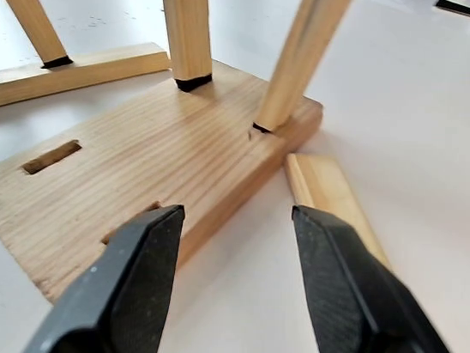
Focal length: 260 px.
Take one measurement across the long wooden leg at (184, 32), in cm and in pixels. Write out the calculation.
Actual span ≈ 3.2 cm
Edge pixels: (168, 34), (208, 31)
Apparent span = √((208 − 168)² + (34 − 31)²) = 40 px
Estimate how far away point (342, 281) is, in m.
0.062
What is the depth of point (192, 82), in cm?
22.3
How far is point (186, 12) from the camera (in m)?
0.193
